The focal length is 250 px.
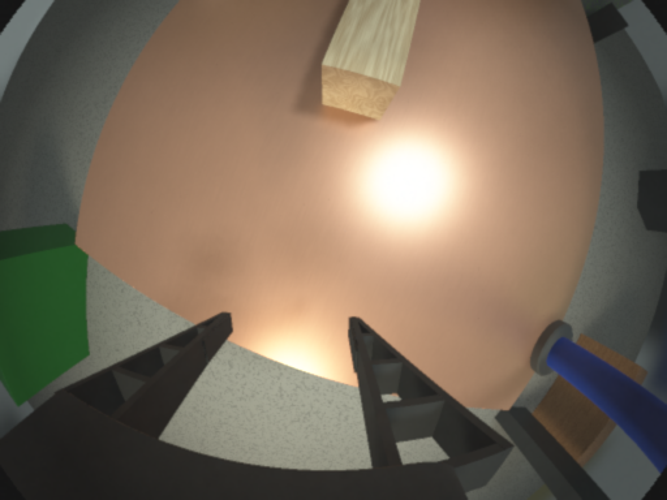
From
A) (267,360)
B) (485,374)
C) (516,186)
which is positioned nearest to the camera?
(516,186)

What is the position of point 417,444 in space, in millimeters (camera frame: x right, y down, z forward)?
(463, 1074, 1008)

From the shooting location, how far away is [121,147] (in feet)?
0.657

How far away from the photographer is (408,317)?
0.239 meters

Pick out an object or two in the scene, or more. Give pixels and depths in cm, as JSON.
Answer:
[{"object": "block", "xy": [368, 55], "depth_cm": 13.7}]

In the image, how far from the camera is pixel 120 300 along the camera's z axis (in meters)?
0.839

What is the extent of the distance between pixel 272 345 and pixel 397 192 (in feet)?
0.649

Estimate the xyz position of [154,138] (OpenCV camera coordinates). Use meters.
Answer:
(-0.197, -0.123, 0.202)

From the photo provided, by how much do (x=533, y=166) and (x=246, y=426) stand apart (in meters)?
1.390

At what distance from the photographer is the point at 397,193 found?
0.725 feet

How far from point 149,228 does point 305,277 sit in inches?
7.16

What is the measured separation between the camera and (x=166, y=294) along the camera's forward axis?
0.227 meters

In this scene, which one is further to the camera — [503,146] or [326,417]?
[326,417]

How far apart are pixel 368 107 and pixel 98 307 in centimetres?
147.3

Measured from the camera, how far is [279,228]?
0.728ft

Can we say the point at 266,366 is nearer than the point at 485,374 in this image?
No

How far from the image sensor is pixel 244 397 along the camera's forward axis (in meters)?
0.920

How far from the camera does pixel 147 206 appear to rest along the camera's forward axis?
0.698 ft
